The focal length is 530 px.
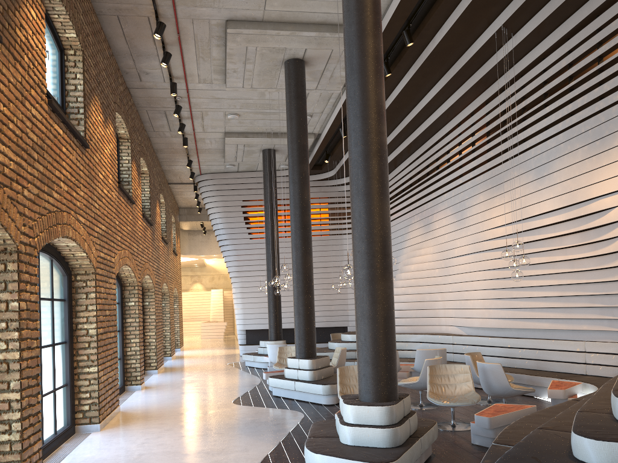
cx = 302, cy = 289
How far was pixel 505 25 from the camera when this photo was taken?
304 inches

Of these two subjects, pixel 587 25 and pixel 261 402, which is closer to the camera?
pixel 587 25

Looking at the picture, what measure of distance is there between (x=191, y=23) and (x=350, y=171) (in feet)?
16.5

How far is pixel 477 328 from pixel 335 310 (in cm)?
746

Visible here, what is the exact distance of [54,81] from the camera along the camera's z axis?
678 centimetres

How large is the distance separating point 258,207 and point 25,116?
14301mm

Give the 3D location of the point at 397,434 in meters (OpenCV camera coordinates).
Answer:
(0.83, 1.27, 4.65)

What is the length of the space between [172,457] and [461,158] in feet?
27.0

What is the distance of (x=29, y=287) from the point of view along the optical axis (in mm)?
4845

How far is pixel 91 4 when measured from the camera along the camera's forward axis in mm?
7736

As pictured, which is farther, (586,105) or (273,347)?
(273,347)

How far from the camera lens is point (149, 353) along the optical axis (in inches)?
547

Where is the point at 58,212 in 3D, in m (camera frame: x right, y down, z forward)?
(-2.66, -0.83, 5.78)

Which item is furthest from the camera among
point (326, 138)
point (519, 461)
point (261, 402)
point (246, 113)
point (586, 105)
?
point (326, 138)

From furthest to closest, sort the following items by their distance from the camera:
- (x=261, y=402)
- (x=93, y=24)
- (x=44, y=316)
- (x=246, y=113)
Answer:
(x=246, y=113) > (x=261, y=402) > (x=93, y=24) > (x=44, y=316)

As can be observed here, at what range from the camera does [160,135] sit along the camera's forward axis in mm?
13642

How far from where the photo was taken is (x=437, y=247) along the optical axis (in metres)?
11.9

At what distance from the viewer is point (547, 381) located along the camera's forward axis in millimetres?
8295

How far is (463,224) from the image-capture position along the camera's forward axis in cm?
1065

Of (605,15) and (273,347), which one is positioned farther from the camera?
(273,347)

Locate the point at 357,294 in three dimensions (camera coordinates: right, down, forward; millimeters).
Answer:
(515, 52, 5004)

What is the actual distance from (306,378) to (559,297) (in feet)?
14.0

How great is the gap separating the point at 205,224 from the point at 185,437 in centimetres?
2230
